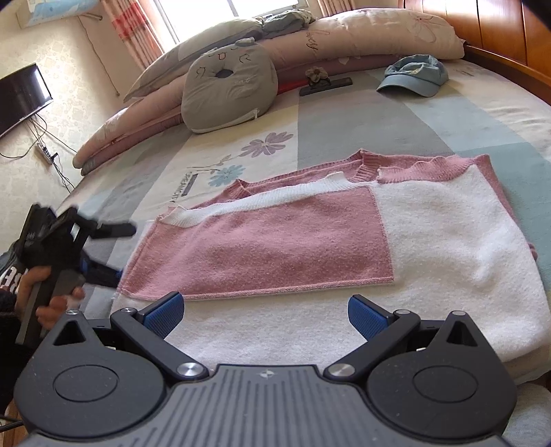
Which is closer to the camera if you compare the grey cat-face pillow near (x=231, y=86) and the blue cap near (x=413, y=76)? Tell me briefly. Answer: The blue cap, by the look of it.
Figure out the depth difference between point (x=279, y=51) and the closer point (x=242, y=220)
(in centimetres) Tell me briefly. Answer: That's about 38cm.
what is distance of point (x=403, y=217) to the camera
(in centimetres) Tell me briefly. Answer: 22cm from the camera.
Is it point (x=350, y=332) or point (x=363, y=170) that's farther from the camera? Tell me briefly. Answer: I'd go with point (x=363, y=170).
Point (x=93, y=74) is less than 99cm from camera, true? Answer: No
